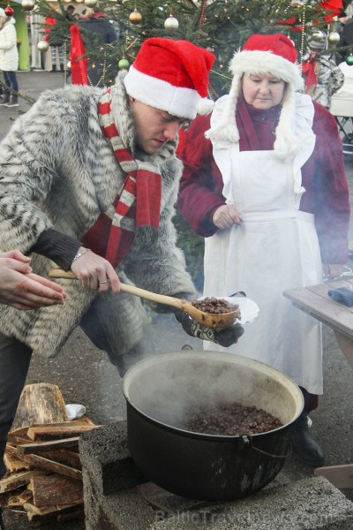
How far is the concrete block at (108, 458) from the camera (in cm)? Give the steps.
Edge pixels: (99, 427), (122, 491)
Actual span ≈ 30.3 cm
Span in pixels = √((122 − 99)² + (491 − 427)²) = 68 px
Focal length ≈ 600 px
Depth = focal length × actual span / span in pixels = 600 × 30.3 / 68 = 267.4 cm
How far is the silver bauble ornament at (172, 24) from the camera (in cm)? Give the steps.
Edge pixels: (171, 15), (171, 30)
Actual span ≈ 11.5 cm
Span in pixels = 30 − 15 = 15 px
Depth = focal length × actual span / span in pixels = 600 × 11.5 / 15 = 460.0 cm
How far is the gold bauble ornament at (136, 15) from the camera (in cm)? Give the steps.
Edge pixels: (130, 13), (140, 22)
Actual span ≈ 10.5 cm
Span in pixels = √((140 − 130)² + (22 − 13)²) = 13 px
Depth = focal length × actual span / span in pixels = 600 × 10.5 / 13 = 484.6 cm
